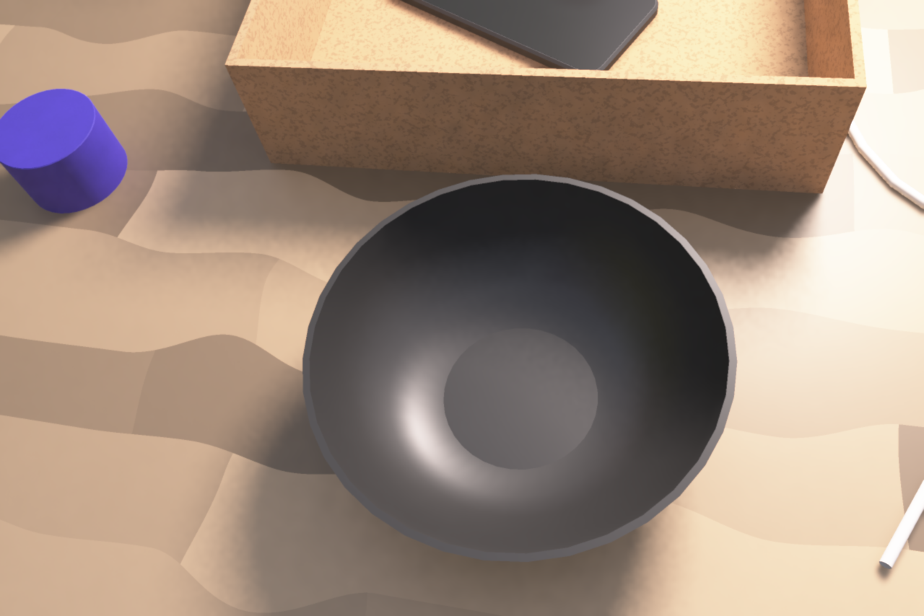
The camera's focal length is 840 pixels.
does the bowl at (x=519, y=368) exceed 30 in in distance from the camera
No
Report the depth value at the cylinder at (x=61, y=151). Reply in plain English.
From the lens, the cylinder at (x=61, y=151) is about 17.7 in away.
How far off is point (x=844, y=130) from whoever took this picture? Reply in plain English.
From where the picture was taken, point (x=844, y=130) is about 15.4 in away.
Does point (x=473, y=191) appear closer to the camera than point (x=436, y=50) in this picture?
Yes
